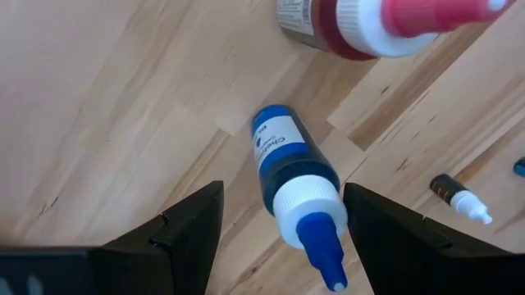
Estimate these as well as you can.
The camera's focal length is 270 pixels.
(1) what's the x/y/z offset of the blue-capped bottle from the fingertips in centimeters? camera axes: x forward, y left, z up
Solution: (-0.4, -0.3, 0.9)
